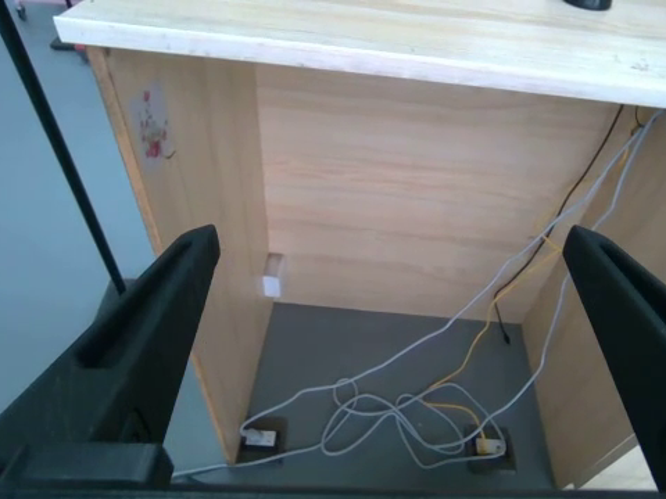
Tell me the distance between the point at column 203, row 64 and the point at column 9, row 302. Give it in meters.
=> 1.15 m.
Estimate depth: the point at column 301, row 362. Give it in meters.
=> 1.27 m.
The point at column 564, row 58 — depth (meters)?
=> 0.36 m.
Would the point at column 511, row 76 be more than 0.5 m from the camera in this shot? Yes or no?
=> No.
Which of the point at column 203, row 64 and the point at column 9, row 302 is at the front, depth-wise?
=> The point at column 203, row 64.
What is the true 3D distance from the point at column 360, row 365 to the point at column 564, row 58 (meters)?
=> 1.02 m.
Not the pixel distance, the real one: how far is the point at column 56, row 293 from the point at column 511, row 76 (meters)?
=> 1.46 m.
